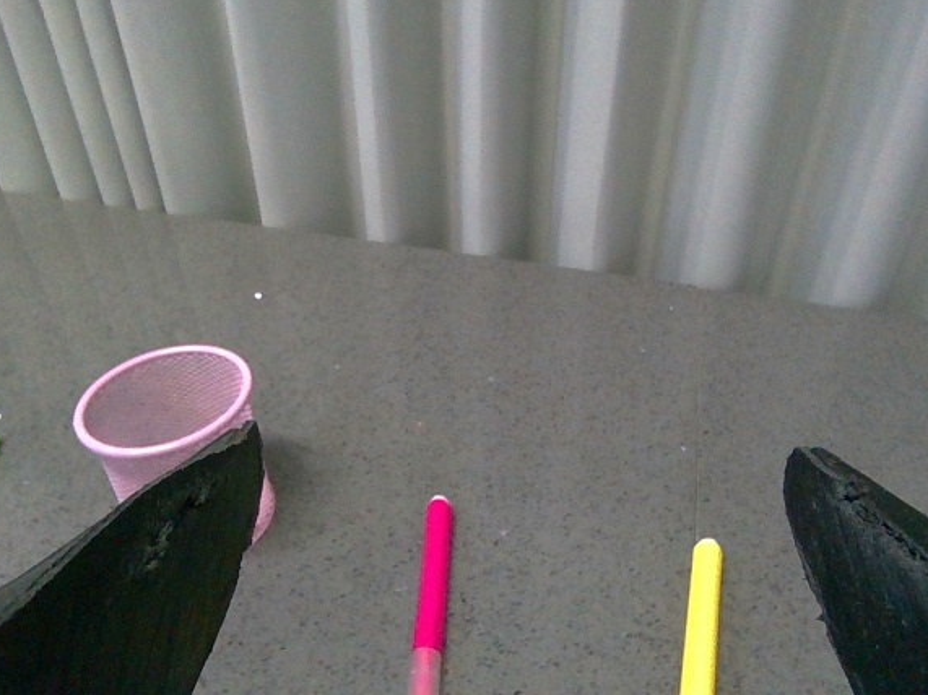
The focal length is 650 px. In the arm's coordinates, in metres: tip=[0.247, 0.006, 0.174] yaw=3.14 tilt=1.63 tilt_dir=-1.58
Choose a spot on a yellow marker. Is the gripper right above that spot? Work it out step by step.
Yellow marker: at (706, 577)
Spot straight below the gripper: below the image
Gap right in the image ≈ 0.111 m
Gap up in the image ≈ 0.167 m
Image right, in the arm's axes = (cos(yaw), sin(yaw)) = (cos(3.14), sin(3.14)) = (-1.000, 0.002)
Image up, in the arm's axes = (-sin(yaw), cos(yaw)) = (-0.002, -1.000)
Move = gap right * image right + gap up * image up = 0.111 * (-1.000, 0.002) + 0.167 * (-0.002, -1.000) = (-0.111, -0.167) m
Target = tip + move = (0.247, 0.006) + (-0.111, -0.167) = (0.136, -0.161) m
Distance to move = sqrt((-0.111)^2 + (-0.167)^2) = 0.201 m
Lined up (within 0.02 m)? 0.201 >= 0.02, so no
